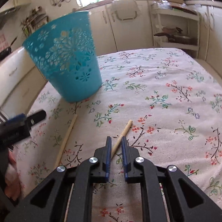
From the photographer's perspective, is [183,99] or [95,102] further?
[95,102]

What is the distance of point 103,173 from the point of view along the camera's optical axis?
67 mm

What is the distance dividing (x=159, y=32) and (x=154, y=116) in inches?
30.27

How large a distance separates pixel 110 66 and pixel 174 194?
0.946 ft

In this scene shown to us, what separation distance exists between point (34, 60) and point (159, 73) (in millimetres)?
244

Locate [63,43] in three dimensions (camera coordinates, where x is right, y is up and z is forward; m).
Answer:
(-0.068, 0.095, 0.113)

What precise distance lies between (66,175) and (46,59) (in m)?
0.152

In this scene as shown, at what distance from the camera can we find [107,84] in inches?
8.52

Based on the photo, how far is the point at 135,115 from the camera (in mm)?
149

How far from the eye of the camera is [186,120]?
0.118 metres

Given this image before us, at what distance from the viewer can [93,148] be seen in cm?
13.1

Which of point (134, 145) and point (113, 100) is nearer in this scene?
point (134, 145)

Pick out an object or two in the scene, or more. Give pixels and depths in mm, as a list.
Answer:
- teal cut-out basket (65, 66): 142 mm
- tablecloth-covered table (176, 102): 141 mm
- wooden chopstick (125, 130): 135 mm

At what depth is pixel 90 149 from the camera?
131 mm

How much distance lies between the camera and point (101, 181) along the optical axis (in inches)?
2.52

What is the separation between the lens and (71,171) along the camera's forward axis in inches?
2.76

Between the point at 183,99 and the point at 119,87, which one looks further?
the point at 119,87

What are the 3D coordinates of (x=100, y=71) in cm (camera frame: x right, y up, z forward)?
(-2.7, 10.2, 26.1)
